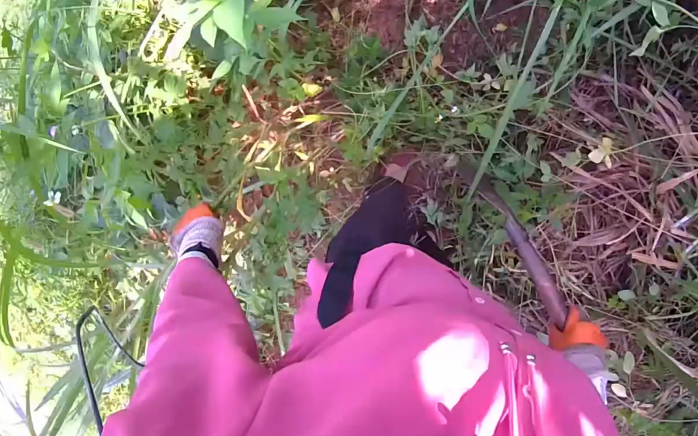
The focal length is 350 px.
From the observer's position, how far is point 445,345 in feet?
0.72

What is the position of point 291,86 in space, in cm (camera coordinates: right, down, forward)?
(-13.6, -28.2, 73.5)

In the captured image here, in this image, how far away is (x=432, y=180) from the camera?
1119 mm

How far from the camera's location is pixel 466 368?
0.683 feet

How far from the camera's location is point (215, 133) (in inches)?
33.87

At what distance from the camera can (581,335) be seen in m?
0.46

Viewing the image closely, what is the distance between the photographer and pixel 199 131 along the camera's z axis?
29.64 inches

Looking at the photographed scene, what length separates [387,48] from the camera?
1.05 metres

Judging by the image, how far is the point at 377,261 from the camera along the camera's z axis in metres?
0.45

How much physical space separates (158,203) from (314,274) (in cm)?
74.9

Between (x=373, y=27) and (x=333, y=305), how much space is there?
37.60 inches

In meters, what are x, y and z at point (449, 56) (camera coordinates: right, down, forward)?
(0.319, -0.536, 1.052)

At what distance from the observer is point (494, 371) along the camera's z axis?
0.678 ft

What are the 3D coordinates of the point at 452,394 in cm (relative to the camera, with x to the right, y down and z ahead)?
(5.7, 11.1, 19.2)
